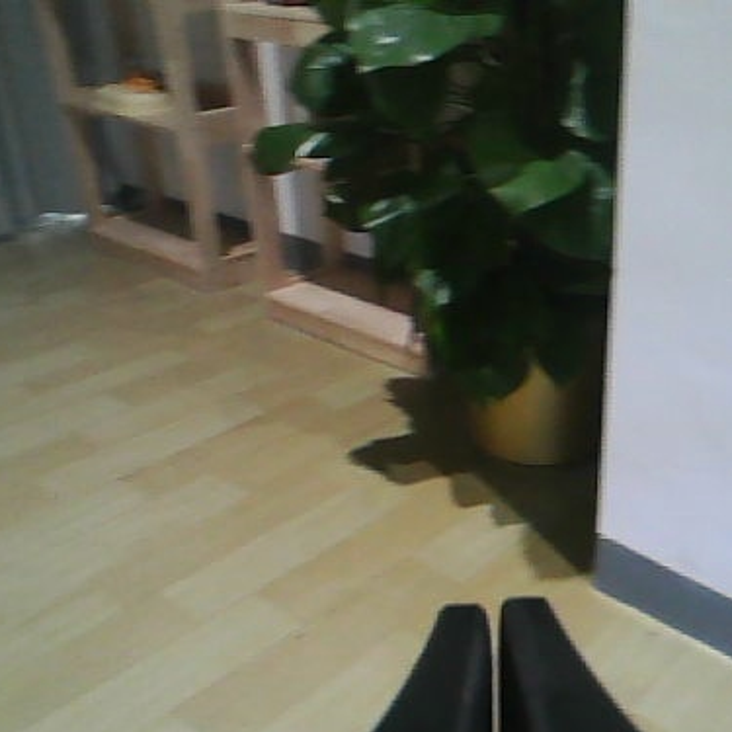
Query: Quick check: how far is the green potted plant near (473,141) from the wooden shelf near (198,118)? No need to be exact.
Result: About 146 cm
